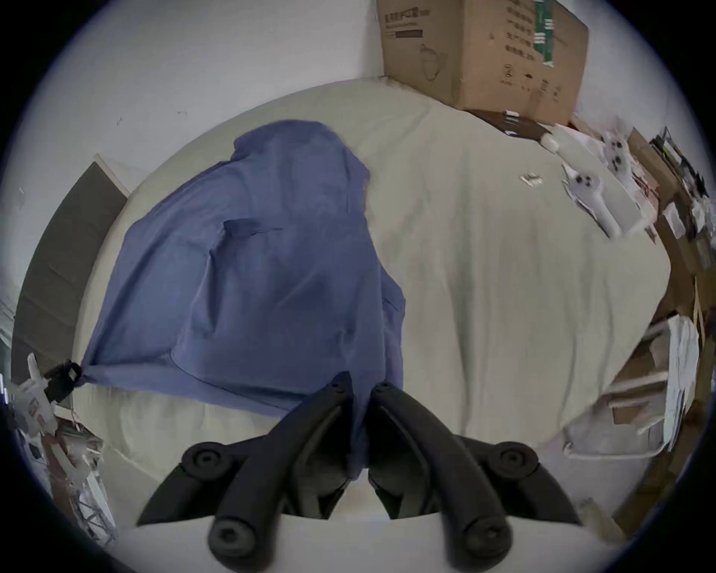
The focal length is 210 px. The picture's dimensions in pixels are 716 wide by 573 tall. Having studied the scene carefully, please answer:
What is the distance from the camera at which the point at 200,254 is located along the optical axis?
0.685 ft

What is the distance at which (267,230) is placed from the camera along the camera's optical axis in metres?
0.214

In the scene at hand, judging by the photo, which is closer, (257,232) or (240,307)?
(240,307)

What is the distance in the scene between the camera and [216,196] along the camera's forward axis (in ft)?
0.737

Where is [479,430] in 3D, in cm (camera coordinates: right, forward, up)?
(8.8, 11.5, -10.5)

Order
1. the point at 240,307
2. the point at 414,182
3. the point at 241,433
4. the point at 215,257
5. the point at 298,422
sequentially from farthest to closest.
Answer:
the point at 414,182 → the point at 215,257 → the point at 240,307 → the point at 241,433 → the point at 298,422

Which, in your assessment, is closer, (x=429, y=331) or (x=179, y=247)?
(x=429, y=331)

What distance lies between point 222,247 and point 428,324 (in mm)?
233

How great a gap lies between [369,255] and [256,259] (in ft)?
0.375

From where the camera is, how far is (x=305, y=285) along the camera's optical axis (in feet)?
0.600

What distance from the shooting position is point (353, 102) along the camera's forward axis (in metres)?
0.414

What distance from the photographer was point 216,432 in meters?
0.133

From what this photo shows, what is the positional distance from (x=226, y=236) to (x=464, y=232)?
0.264 metres

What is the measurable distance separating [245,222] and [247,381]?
0.171m

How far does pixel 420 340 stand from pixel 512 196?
0.735 ft

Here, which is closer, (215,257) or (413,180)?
(215,257)

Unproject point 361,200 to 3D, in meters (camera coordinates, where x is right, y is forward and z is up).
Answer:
(0.004, 0.223, 0.096)

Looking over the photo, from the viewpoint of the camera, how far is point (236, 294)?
0.187 m

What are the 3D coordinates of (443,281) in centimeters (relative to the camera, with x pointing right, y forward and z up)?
(7.3, 17.1, 0.5)

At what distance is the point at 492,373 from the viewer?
0.132 metres

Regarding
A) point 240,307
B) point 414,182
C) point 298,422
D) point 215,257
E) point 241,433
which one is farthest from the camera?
point 414,182

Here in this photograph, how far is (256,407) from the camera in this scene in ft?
0.458

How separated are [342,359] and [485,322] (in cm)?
11.6
